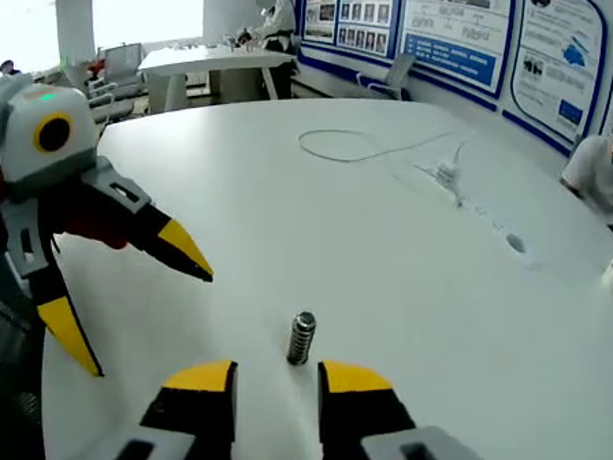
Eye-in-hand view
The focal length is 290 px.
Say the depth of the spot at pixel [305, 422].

17.1 cm

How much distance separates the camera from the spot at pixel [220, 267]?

27.5 cm

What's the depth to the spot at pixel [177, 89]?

191.6 cm

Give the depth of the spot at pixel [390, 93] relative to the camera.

241.9 cm

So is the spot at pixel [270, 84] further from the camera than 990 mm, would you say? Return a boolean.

True

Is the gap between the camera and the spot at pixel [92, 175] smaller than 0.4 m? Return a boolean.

True

